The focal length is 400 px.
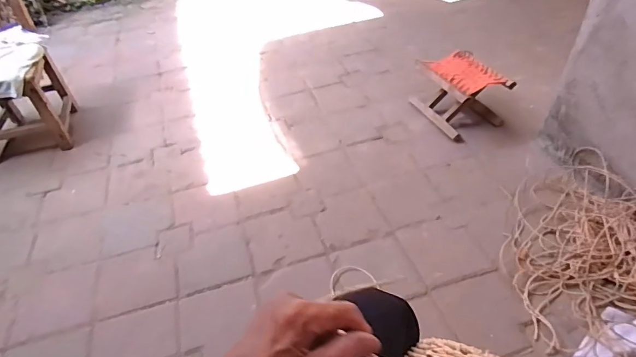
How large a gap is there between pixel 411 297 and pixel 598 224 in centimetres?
56.8

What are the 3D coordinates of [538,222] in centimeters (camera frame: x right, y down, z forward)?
(64.8, 12.9, 118.7)

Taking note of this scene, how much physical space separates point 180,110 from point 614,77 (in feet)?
4.97

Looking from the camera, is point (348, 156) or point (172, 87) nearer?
point (348, 156)

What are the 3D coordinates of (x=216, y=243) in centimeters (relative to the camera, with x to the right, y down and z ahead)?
(-29.8, 19.0, 118.7)

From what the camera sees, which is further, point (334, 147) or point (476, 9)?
point (476, 9)

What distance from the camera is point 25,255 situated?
118.3 cm

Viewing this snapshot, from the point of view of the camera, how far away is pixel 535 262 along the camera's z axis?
107.7cm

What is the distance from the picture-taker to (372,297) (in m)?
0.46

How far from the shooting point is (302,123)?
1586 mm

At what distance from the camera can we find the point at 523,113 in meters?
1.58

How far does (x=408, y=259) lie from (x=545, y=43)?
1.52 m

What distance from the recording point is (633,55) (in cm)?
104.1

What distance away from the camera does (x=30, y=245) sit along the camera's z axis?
3.941ft

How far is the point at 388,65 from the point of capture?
1913 millimetres

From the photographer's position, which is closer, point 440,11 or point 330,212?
point 330,212

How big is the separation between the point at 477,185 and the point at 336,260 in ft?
1.79

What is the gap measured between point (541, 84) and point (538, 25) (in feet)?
2.32

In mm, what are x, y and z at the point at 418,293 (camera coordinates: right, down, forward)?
(253, 290, 1018)

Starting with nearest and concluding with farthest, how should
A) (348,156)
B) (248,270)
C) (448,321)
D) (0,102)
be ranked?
(448,321)
(248,270)
(348,156)
(0,102)

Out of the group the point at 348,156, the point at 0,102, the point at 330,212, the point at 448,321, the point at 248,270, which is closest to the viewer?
the point at 448,321

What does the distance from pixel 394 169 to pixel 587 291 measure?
0.64 metres

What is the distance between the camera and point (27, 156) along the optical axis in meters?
1.54
